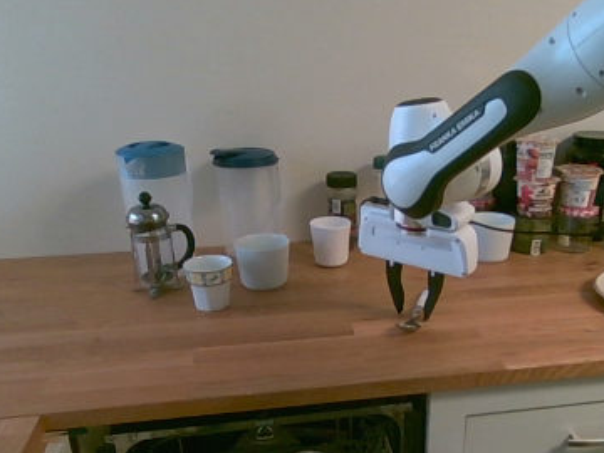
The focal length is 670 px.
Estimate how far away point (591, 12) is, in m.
0.671
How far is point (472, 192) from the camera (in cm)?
90.1
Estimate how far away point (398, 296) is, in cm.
112.1
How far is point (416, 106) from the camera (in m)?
0.924
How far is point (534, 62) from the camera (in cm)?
72.3
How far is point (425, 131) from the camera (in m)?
0.933
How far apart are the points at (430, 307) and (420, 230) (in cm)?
13.6
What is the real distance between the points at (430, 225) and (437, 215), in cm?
2.0
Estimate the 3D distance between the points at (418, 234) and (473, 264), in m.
0.097
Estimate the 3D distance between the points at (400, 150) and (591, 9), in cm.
27.4
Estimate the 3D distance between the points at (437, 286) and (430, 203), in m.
0.232
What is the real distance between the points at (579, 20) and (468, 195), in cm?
27.1
